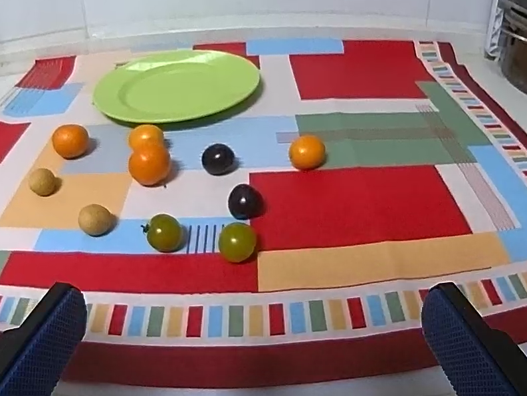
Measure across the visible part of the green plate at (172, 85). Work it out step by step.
Real size ≈ 21.9 cm
Edges: (93, 96), (260, 76)
Size in the image = √((260 - 93)² + (96 - 76)²) = 168 px
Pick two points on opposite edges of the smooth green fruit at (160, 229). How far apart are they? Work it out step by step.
Real size ≈ 3.0 cm
Edges: (150, 219), (178, 247)
Size in the image = √((178 - 150)² + (247 - 219)²) = 40 px
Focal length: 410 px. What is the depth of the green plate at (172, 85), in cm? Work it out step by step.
Depth = focal length · real size / size in the image = 410 · 21.9 / 168 = 53.4 cm
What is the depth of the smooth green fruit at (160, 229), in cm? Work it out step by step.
Depth = focal length · real size / size in the image = 410 · 3.0 / 40 = 30.8 cm
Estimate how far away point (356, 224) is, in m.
0.32
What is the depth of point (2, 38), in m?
0.63
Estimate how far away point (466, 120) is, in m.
0.46
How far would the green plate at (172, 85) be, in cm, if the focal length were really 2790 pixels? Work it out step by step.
Depth = focal length · real size / size in the image = 2790 · 21.9 / 168 = 363.7 cm
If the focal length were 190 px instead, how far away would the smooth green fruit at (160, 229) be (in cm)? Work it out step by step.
Depth = focal length · real size / size in the image = 190 · 3.0 / 40 = 14.2 cm
